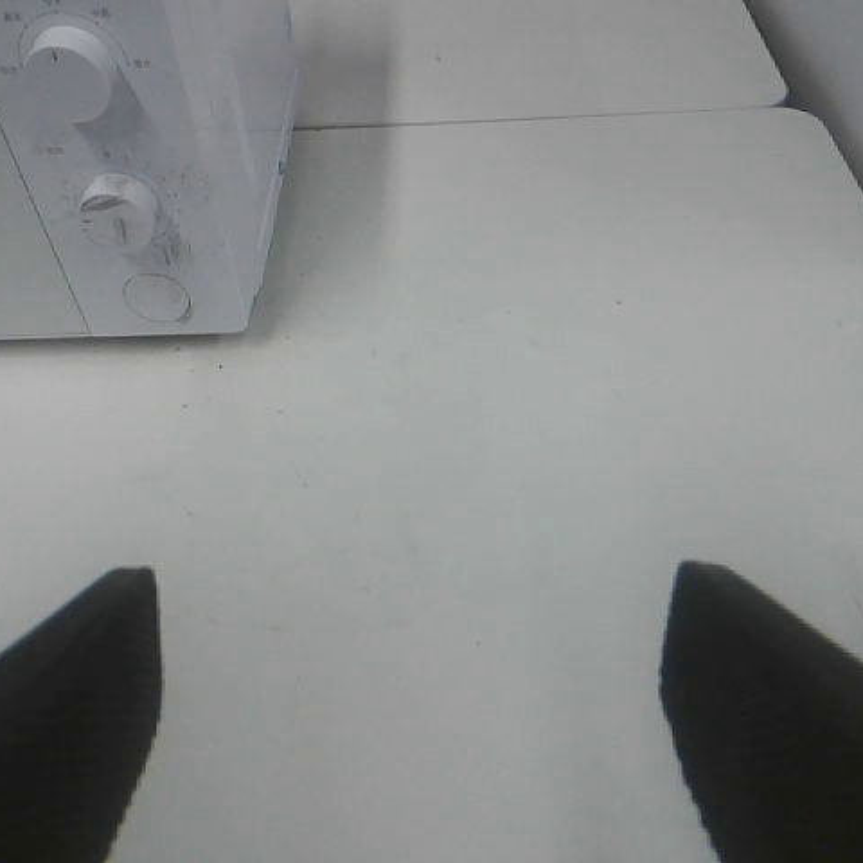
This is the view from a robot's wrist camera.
As seen in the picture, which way should the gripper move horizontally to close the gap between itself and the round button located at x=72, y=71?
(A) right (B) left
-> B
I need the image direction: is the round button up or down from the white round plastic dial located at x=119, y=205 in this shot?
(A) down (B) up
-> B
Is moving left what the white round plastic dial must do to come in line with the stationary gripper?
(A) No (B) Yes
-> A
